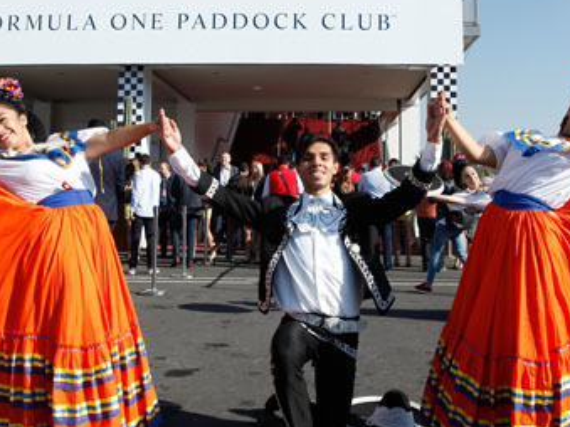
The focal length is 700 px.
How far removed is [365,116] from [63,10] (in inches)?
461

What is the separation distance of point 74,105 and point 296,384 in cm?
1978

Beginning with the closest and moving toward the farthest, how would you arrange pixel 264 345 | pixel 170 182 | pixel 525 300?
pixel 525 300
pixel 264 345
pixel 170 182

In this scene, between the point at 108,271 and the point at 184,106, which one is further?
the point at 184,106

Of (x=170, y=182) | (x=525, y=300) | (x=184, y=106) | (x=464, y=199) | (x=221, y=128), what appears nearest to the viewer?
(x=525, y=300)

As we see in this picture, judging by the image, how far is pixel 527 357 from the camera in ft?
8.91

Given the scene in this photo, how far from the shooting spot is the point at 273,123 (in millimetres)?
23175

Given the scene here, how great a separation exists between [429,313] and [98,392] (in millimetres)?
4841

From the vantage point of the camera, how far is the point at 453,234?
9106 millimetres

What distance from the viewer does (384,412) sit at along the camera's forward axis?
3446 mm

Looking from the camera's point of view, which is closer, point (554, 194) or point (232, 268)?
point (554, 194)

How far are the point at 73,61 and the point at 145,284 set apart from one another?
6.97 meters

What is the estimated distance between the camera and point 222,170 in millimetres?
13513

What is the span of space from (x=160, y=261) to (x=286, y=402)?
35.2 feet

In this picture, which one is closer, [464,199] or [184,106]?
[464,199]

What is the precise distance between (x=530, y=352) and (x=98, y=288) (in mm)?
1869

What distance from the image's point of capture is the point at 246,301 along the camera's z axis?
7.92 metres

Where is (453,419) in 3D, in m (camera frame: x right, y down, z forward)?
(0.71, 0.87, 2.87)

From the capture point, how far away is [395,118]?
19.6m

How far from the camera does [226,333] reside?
19.9 ft

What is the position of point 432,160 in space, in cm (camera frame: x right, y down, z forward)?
(67, -24, 310)

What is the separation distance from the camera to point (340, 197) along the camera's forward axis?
11.6 feet

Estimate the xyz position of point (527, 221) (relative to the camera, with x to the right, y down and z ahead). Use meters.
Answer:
(1.04, 0.03, 2.93)
